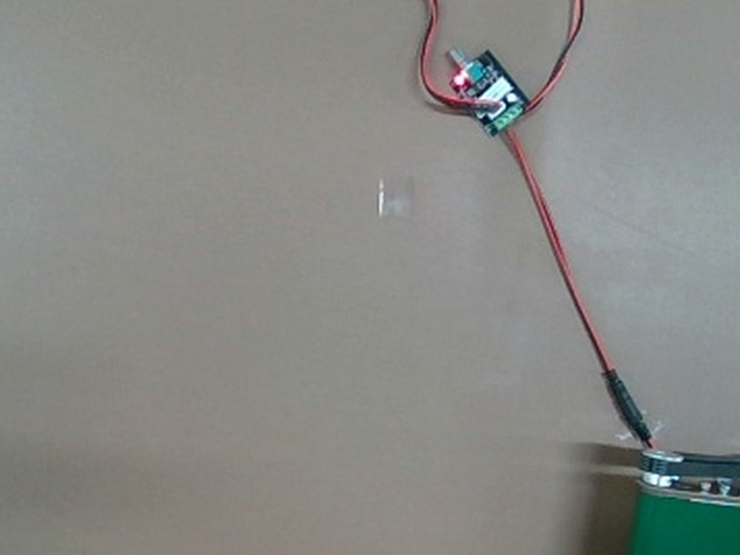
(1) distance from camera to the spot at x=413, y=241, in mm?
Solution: Roughly 584 millimetres.
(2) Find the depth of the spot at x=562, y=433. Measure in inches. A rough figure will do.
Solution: 24 inches or so.
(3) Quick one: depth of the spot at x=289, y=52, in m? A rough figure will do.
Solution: I'd estimate 0.57 metres.
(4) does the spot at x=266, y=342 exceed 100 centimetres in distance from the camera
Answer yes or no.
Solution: no
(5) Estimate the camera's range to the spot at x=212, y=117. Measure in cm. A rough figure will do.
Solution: 57 centimetres or so.
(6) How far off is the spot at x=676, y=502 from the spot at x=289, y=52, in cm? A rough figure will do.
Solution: I'd say 41 centimetres.
